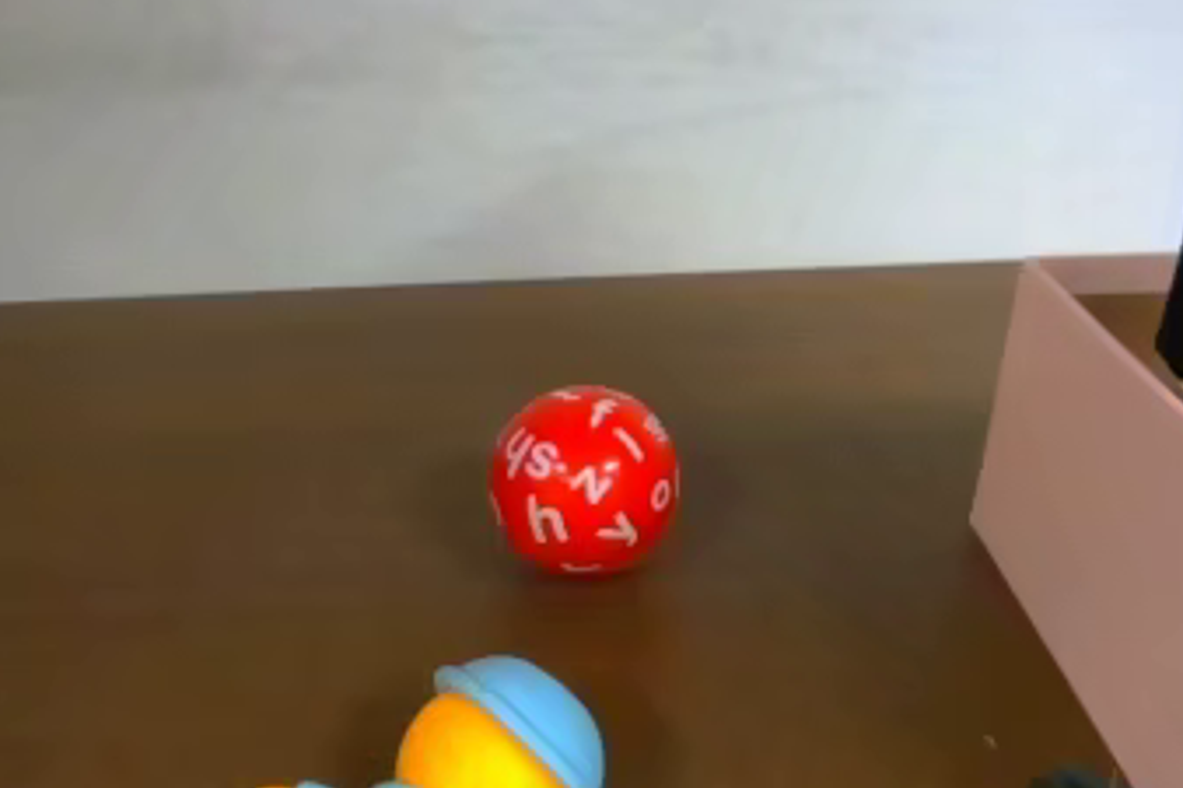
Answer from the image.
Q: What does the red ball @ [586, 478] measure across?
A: 6.2 centimetres
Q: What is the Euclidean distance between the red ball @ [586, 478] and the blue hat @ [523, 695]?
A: 10.1 centimetres
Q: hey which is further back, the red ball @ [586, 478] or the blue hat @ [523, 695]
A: the red ball
